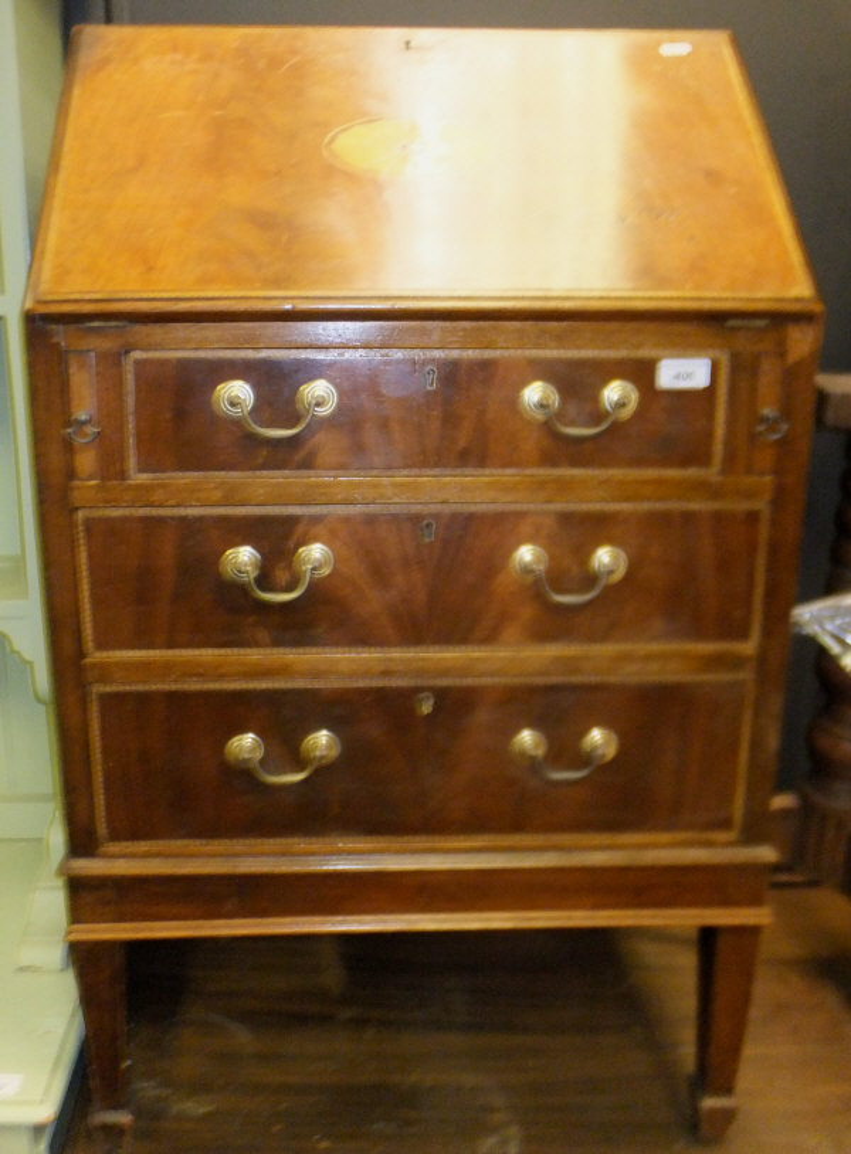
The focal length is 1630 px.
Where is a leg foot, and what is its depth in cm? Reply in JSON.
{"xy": [721, 1022], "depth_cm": 180.6}
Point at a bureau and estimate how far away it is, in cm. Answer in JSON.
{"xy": [419, 495], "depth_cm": 160.4}
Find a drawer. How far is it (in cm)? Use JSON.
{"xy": [419, 579], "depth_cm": 162.9}
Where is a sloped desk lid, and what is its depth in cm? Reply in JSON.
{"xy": [410, 175], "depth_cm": 167.5}
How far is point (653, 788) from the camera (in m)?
1.712
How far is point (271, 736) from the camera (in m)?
1.669
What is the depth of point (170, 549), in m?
1.605
